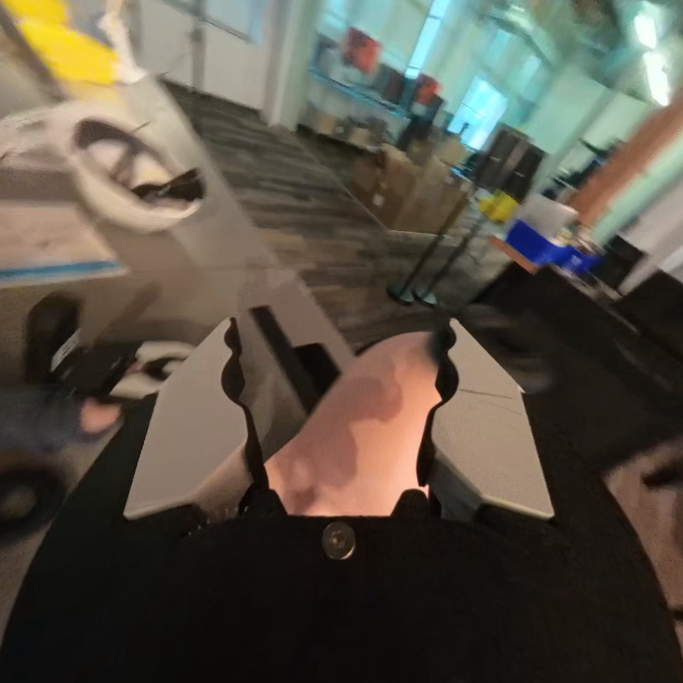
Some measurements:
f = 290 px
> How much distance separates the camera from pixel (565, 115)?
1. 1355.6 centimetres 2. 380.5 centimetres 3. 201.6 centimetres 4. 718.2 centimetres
2.
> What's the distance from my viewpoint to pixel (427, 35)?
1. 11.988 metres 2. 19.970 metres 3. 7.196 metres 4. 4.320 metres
4.
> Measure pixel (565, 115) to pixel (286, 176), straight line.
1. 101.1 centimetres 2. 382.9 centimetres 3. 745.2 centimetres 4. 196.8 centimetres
2.
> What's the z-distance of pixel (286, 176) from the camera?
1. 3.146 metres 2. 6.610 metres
1.
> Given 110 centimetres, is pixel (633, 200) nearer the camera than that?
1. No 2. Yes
1.
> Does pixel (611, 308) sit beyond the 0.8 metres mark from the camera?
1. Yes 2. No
1.
